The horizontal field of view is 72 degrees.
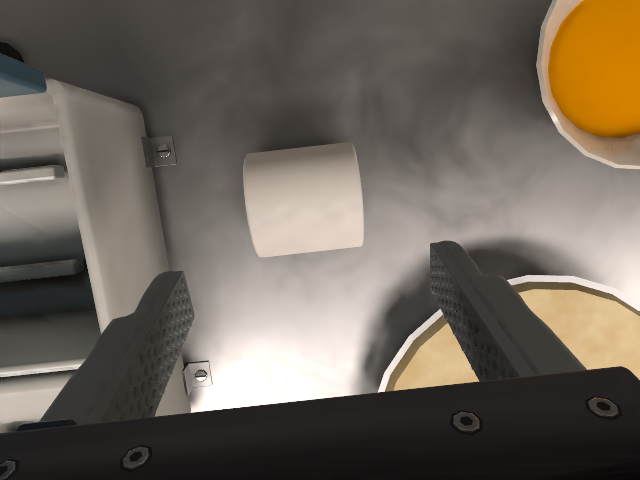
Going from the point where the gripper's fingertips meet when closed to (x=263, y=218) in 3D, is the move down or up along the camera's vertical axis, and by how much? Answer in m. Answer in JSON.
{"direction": "up", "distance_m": 0.026}

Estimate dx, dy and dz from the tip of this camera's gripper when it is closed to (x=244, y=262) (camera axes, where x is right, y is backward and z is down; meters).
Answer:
(-0.046, -0.127, 0.000)

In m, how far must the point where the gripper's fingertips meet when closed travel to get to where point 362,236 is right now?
0.080

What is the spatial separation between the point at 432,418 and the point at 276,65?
245mm

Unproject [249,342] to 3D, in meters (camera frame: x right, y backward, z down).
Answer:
(-0.048, -0.300, 0.069)

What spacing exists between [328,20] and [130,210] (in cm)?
16.0

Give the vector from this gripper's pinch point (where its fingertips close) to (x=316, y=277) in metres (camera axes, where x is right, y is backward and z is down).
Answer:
(0.002, -0.129, 0.010)

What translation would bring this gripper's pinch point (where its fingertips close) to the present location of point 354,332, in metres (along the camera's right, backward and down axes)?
(0.027, -0.136, 0.048)

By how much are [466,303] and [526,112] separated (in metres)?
0.201

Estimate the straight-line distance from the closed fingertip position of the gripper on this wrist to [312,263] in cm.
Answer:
12.8

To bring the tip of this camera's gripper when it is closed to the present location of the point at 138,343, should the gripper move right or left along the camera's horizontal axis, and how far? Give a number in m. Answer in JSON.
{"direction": "left", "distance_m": 0.045}

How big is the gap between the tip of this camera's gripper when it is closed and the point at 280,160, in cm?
9.1

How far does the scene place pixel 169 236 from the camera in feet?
0.940

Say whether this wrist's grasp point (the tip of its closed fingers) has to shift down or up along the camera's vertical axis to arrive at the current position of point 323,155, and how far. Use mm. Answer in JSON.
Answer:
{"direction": "up", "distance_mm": 59}

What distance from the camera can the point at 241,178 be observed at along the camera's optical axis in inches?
11.06

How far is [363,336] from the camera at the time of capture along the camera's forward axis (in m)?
0.300

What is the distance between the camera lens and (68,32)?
0.265 meters

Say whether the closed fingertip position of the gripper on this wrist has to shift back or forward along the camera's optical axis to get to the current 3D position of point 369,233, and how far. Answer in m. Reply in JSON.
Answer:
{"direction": "forward", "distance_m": 0.125}

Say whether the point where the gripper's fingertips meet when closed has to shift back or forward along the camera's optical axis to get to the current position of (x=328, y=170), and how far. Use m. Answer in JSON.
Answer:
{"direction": "forward", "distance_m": 0.063}

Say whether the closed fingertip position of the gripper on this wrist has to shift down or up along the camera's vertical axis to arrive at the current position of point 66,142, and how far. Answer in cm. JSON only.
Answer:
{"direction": "up", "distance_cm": 5.6}
